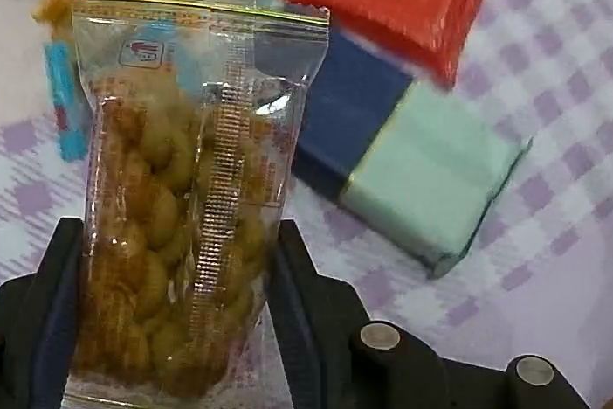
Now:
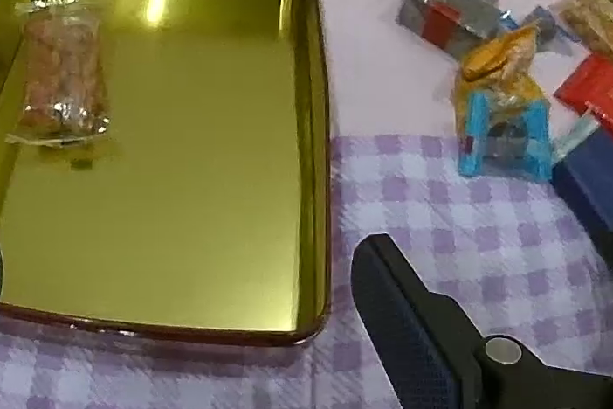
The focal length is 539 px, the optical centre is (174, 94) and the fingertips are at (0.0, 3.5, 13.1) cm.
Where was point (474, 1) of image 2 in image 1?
out of view
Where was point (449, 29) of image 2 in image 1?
out of view
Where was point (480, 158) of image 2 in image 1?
[81, 129]
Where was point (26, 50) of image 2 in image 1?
out of view
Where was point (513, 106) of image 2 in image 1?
[115, 37]
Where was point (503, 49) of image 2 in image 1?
out of view
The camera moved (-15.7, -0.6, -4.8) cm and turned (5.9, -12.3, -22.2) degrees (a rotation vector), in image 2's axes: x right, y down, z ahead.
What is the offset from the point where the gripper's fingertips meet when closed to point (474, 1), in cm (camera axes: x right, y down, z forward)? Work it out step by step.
Same point in image 1: out of view, so can't triangulate
Estimated depth ≈ 29.4 cm
Right of the camera ≈ 18.6 cm
Down from the camera ≈ -5.8 cm
Offset = (right, down, depth) - fingertips = (18.6, -5.8, 29.4) - (0.0, 3.5, 13.1) = (18.6, -9.3, 16.3) cm
If I closed now, would that point be between the fingertips? no
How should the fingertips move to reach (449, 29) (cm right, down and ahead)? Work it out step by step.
Same point in image 1: out of view, so can't triangulate
Estimated depth ≈ 29.1 cm
Right of the camera ≈ 16.4 cm
Down from the camera ≈ -3.9 cm
Offset = (right, down, depth) - fingertips = (16.4, -3.9, 29.1) - (0.0, 3.5, 13.1) = (16.4, -7.4, 16.0) cm
If I closed now, would that point be between the fingertips? no
